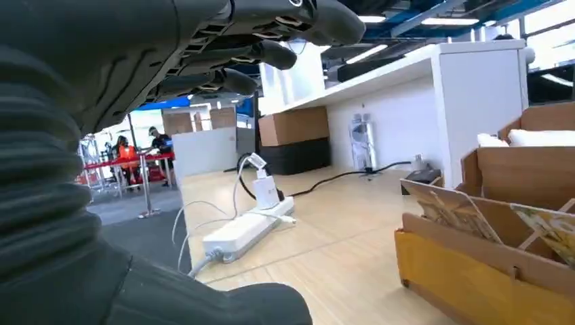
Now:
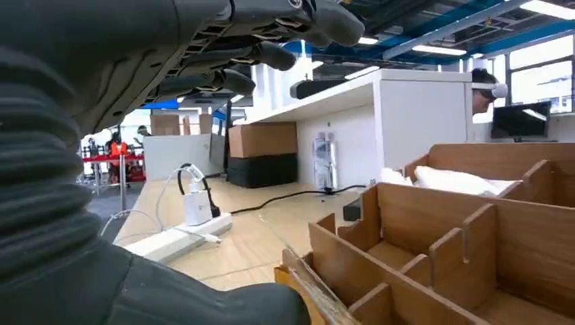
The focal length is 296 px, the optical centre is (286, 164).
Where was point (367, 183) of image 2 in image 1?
[412, 158]
